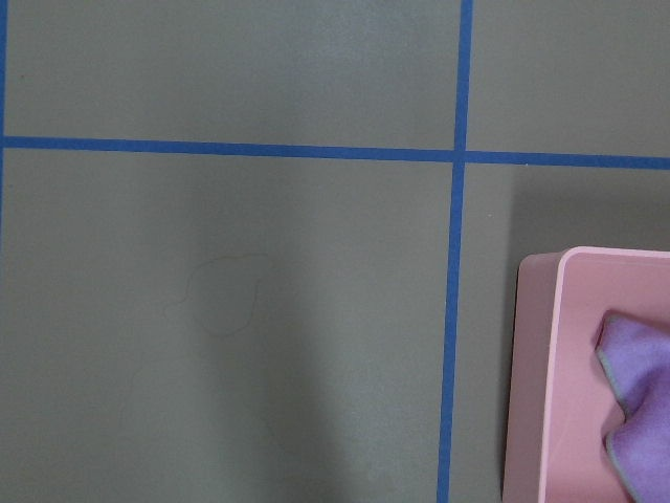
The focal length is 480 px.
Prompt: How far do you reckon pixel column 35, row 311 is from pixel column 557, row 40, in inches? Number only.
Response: 19.9

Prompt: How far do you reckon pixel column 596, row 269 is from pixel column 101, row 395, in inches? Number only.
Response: 17.3

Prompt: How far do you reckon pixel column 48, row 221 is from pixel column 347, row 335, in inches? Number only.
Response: 11.0

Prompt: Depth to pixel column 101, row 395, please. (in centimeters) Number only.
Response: 42.7

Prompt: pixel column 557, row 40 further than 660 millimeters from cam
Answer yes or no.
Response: no

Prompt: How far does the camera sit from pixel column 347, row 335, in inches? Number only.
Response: 16.4

